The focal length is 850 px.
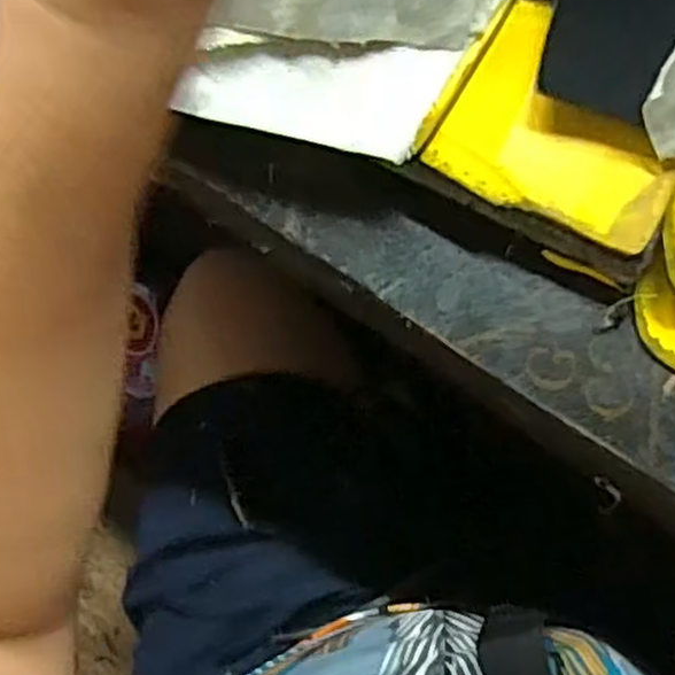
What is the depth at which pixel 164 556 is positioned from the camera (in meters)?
0.493

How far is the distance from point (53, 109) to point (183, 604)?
1.074 feet

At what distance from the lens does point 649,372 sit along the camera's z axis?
1.061 feet

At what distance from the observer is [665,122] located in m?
0.302

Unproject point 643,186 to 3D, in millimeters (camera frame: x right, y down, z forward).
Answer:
(113, -53, 312)

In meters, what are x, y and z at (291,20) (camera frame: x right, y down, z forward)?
(-0.015, -0.108, 0.313)

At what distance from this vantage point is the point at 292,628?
45.2cm

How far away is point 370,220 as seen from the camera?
0.344m

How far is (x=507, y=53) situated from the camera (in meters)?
0.326

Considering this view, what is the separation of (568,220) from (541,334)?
0.044 meters

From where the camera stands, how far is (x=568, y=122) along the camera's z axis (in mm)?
317

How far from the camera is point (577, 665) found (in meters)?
0.373

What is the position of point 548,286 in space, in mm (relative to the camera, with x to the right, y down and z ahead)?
(83, -18, 332)

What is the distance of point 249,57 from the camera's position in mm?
325

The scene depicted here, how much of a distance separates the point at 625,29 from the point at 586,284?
9.1cm
